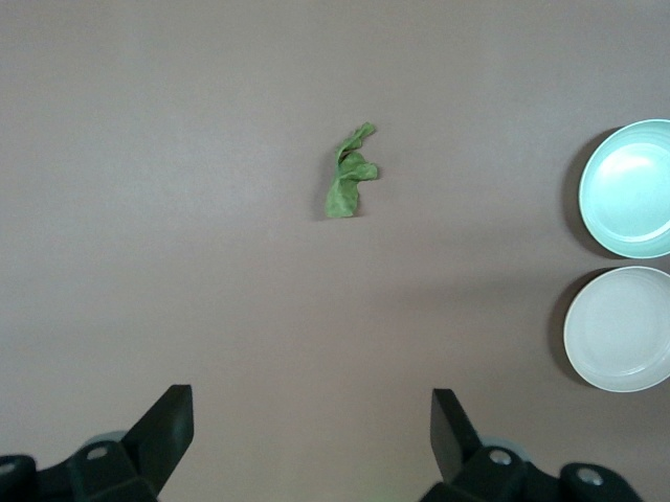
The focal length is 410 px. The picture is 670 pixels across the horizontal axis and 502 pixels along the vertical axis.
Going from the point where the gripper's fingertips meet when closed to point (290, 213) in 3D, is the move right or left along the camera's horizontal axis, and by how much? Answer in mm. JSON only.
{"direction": "left", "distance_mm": 62}

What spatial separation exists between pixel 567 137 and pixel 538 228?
0.455ft

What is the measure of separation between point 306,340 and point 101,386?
1.131ft

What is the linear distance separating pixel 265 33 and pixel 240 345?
0.468m

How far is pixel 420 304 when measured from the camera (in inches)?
24.83

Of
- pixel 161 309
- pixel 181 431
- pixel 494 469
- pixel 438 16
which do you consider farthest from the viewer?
pixel 161 309

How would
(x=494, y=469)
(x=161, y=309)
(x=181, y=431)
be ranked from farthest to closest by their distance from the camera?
(x=161, y=309), (x=181, y=431), (x=494, y=469)

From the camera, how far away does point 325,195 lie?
0.608m

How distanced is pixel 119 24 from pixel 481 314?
0.685 metres

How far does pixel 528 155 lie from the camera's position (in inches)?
23.50

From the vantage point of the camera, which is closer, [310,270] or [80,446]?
[310,270]

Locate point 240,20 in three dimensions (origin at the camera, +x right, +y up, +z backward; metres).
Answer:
(-0.140, 0.335, -0.574)

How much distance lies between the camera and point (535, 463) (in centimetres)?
66.7

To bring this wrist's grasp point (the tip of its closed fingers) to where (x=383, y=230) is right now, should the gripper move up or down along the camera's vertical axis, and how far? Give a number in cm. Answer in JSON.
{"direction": "up", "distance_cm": 10.0}

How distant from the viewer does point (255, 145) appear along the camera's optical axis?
59.8 centimetres

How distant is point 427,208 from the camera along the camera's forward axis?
23.99 inches

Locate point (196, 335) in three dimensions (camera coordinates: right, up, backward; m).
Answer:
(-0.225, -0.126, -0.641)

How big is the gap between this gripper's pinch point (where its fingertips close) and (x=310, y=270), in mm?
463

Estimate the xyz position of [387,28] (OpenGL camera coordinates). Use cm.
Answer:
(7.1, 32.3, -57.4)

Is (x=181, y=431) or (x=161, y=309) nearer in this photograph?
(x=181, y=431)

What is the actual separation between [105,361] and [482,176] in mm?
658

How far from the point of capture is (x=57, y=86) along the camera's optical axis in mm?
588

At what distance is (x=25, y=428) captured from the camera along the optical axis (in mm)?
665

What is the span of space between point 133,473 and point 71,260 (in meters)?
0.646

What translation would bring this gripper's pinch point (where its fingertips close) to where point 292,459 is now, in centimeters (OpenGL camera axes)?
(-6.6, -27.7, -50.5)

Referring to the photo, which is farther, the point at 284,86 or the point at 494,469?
the point at 284,86

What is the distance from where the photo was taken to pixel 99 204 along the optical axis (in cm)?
61.2
